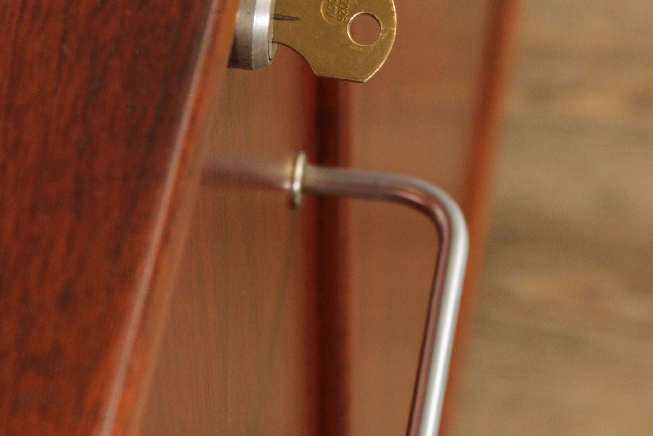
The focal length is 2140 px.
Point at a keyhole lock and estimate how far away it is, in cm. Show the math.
Position in the image: (313, 21)
Endpoints: (238, 10), (395, 32)
Size in the image = sqrt((395 - 238)**2 + (32 - 10)**2) = 159 px
Actual size ~ 2.7 cm
Distance = focal length * actual size / size in the image = 2140 * 2.7 / 159 = 36.3 cm
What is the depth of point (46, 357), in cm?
29.7
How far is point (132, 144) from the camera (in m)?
0.307
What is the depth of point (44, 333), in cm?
29.8
